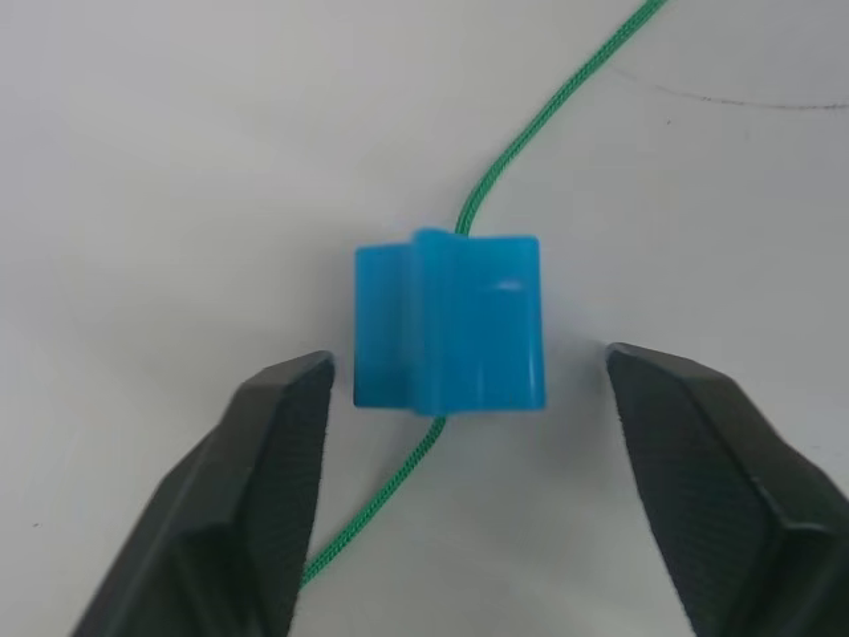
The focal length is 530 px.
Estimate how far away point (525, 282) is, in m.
0.09
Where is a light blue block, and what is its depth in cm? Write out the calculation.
Pixel: (451, 321)
Edge pixels: (354, 323), (540, 323)
Span in pixels = 540 - 354 = 186 px
Real span ≈ 3.3 cm
Depth = focal length * real span / span in pixels = 530 * 3.3 / 186 = 9.4 cm
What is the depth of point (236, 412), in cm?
7.0
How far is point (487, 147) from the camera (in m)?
0.11
